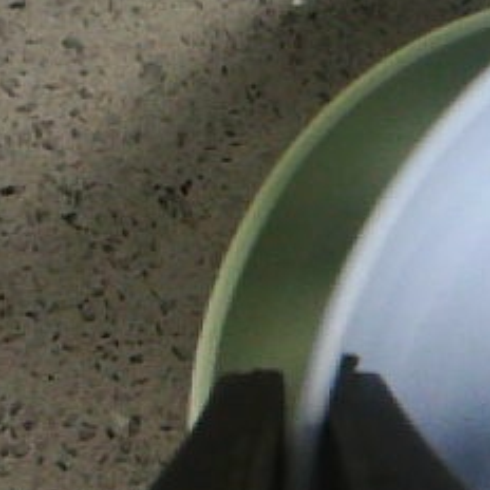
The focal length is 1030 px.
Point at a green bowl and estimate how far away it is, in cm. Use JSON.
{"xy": [298, 231], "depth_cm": 17.1}
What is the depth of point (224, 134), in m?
0.203
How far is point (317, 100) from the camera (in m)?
0.208
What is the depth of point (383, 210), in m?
0.118
